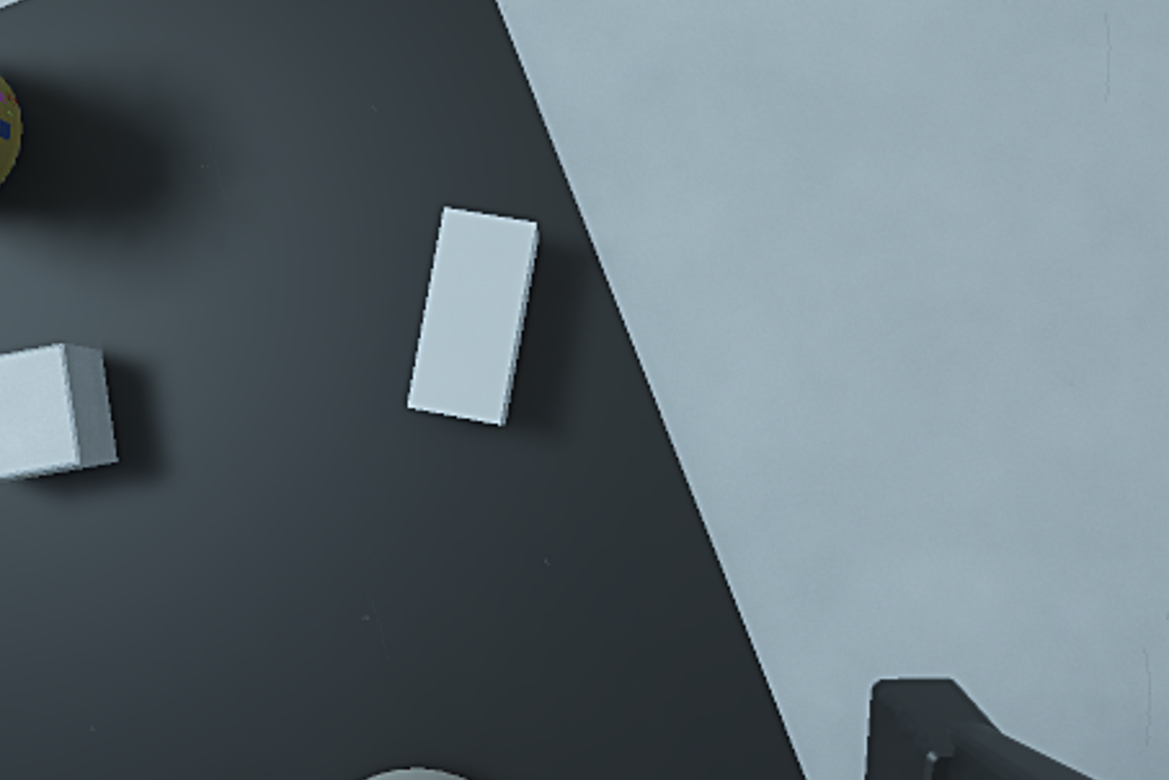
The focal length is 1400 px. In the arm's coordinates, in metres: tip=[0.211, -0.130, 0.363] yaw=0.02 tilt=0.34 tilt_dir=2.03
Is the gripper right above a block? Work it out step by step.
Block: at (473, 316)
Where the gripper would land: (499, 539)
Error right in the image ~ -0.005 m
Error up in the image ~ 0.066 m
Image right, in the arm's axes = (cos(yaw), sin(yaw)) = (cos(0.02), sin(0.02)) = (1.000, 0.020)
Image up, in the arm's axes = (-sin(yaw), cos(yaw)) = (-0.020, 1.000)
Move = error right * image right + error up * image up = -0.005 * (1.000, 0.020) + 0.066 * (-0.020, 1.000) = (-0.006, 0.066) m
New position = tip + move = (0.211, -0.130) + (-0.006, 0.066) = (0.205, -0.064) m
Distance to move = sqrt((-0.006)**2 + 0.066**2) = 0.066 m
Lined up (within 0.02 m)? 0.066 >= 0.02, so no
